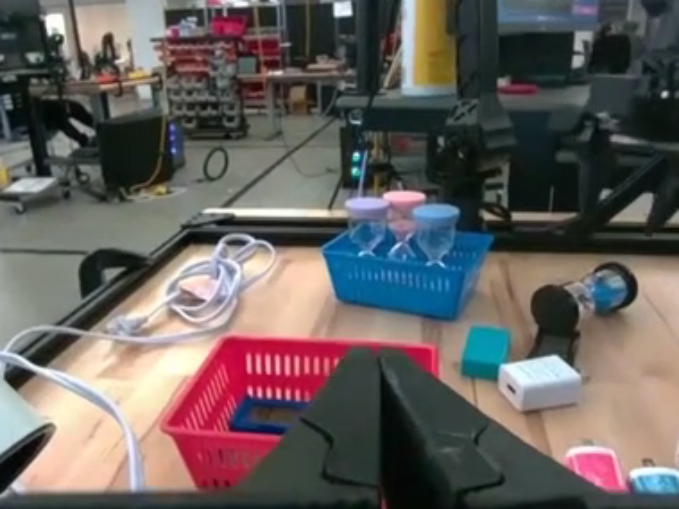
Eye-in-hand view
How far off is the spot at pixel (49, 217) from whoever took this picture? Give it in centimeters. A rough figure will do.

386

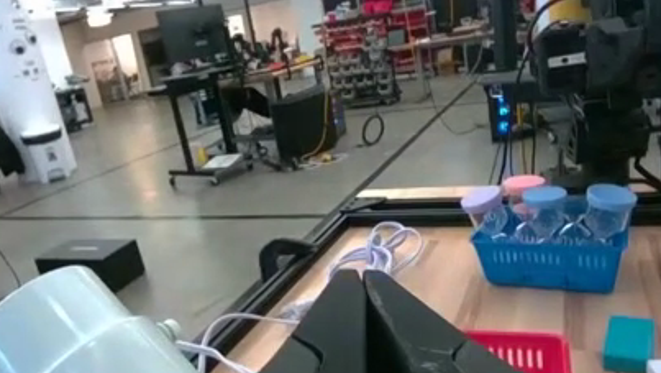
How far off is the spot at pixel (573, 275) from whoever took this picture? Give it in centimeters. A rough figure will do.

55

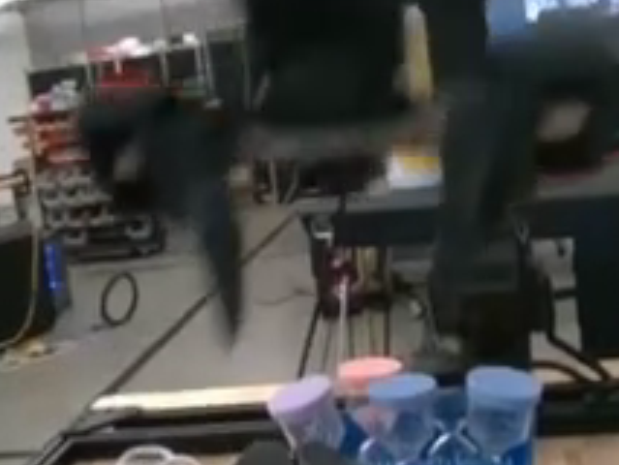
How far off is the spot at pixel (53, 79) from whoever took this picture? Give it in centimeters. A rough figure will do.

531

